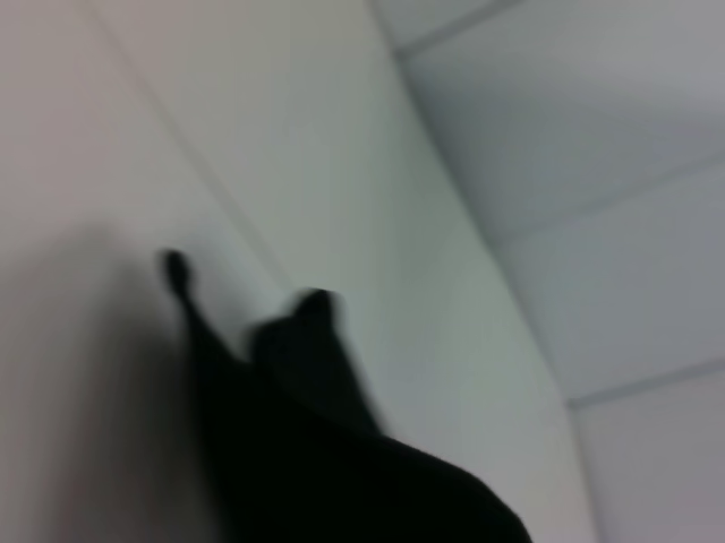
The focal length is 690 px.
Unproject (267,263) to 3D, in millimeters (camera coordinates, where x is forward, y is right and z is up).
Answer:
(403, -51, 7)

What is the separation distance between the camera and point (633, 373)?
118.5 centimetres

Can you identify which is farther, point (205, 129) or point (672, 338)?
point (672, 338)

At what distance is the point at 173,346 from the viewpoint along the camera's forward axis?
0.29m

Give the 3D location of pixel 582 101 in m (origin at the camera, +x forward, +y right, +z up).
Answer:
(0.936, 0.306, 0.235)

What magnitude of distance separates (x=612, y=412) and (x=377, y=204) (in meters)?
0.76

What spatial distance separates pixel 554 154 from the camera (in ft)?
3.23

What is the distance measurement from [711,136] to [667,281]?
239 mm

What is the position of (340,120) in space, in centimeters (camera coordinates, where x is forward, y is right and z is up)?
(62.4, -1.4, 14.0)

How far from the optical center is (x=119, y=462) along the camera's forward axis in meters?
0.24

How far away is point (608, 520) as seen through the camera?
3.556 feet

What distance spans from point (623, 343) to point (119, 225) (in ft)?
3.37

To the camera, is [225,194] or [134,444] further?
[225,194]

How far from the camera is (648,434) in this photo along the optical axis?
44.94 inches

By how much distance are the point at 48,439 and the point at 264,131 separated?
0.937 feet

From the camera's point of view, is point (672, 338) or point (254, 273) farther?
point (672, 338)

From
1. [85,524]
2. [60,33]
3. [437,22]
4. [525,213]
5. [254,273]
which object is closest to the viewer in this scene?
[85,524]

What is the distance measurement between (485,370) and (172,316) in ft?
1.85

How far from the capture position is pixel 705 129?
945 millimetres

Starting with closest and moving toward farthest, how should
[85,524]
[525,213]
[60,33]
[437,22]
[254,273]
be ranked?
[85,524]
[60,33]
[254,273]
[437,22]
[525,213]

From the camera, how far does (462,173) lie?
1.01m

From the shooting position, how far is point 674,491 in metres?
1.06

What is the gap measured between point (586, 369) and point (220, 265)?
0.97 meters
